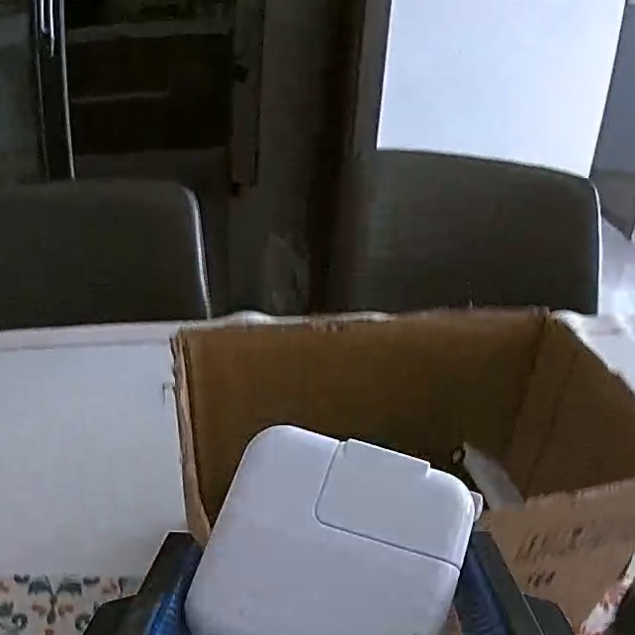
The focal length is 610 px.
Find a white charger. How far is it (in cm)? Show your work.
Location: (335, 558)
Endpoints: (215, 522), (451, 603)
Span in pixels = √((451 − 215)² + (603 − 522)²) = 250 px
True span ≈ 4.3 cm
Distance from the camera = focal length × true span / span in pixels = 610 × 4.3 / 250 = 10.5 cm
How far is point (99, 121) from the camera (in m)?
2.811
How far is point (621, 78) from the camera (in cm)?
306.9
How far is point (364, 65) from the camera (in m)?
1.199
